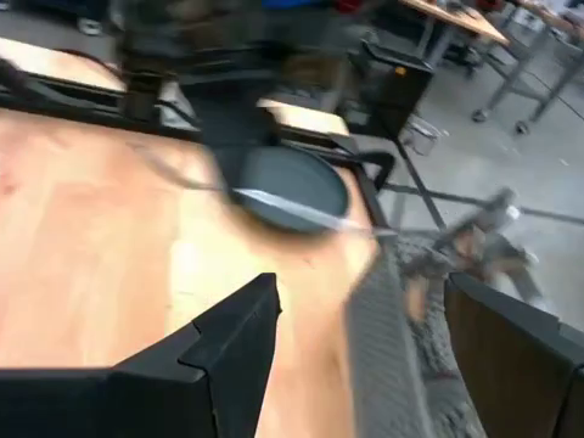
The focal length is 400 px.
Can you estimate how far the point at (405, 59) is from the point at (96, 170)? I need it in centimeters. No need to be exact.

230

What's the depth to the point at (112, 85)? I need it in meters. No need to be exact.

0.66

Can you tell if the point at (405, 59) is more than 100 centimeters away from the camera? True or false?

true

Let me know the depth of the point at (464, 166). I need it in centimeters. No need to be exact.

276

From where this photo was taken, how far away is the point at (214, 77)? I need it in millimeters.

249

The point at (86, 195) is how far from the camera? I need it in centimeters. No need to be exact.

51

